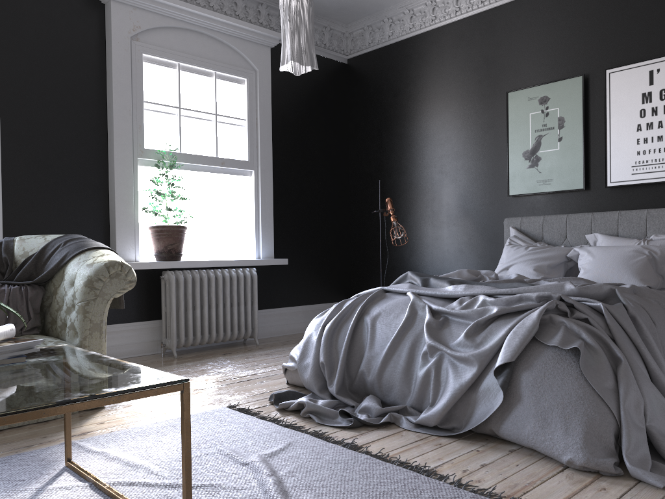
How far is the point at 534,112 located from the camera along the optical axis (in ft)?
18.7

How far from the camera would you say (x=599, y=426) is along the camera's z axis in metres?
2.53

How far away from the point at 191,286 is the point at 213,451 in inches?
116

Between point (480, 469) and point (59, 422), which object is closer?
point (480, 469)

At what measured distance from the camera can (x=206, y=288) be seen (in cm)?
568

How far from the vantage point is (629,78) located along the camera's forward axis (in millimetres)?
5072

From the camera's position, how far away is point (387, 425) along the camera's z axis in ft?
10.5

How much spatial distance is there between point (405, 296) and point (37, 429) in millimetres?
2359

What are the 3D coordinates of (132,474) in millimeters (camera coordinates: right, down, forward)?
(-880, 938, 2530)

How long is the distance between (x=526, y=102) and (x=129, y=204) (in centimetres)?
400

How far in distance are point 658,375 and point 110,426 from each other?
9.66ft

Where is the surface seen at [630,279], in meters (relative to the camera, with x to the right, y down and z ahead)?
(2.27, 0.14, 4.40)

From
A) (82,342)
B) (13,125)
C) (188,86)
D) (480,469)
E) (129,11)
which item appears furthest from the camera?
(188,86)

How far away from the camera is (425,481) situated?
2401 millimetres

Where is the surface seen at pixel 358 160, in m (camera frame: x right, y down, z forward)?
(0.33, -1.32, 7.51)

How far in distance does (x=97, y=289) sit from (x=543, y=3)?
16.1 feet

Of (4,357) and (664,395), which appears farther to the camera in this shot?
(664,395)

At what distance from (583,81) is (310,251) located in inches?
139

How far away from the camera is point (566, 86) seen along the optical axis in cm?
548

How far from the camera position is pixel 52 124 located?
5048 mm

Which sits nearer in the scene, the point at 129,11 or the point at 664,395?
the point at 664,395

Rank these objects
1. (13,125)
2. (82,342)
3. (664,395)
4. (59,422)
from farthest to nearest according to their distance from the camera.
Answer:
(13,125) → (82,342) → (59,422) → (664,395)

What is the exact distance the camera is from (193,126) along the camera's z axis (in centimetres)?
592
